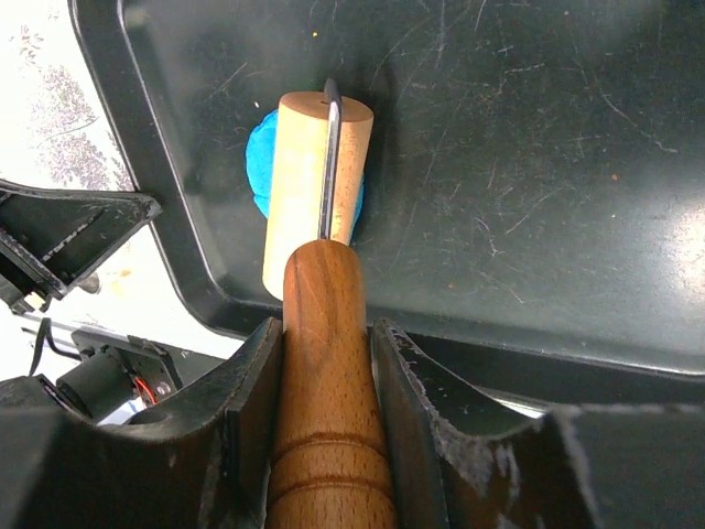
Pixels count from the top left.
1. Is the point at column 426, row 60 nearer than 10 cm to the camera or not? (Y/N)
N
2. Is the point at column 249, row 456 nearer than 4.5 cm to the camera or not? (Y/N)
N
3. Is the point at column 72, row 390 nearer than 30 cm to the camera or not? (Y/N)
N
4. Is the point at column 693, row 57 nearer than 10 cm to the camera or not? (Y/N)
N
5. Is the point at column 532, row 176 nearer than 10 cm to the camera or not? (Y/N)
N
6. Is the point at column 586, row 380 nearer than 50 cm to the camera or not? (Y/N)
Y
